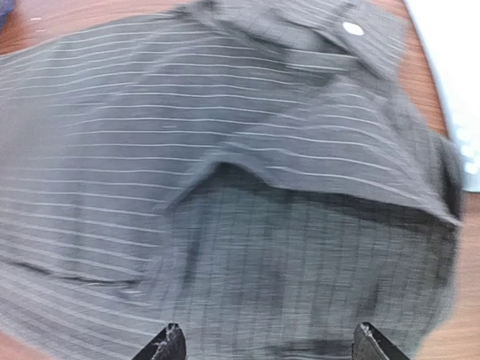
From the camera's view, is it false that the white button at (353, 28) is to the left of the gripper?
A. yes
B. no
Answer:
A. yes
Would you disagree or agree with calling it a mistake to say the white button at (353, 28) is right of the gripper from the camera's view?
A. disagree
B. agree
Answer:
A. disagree
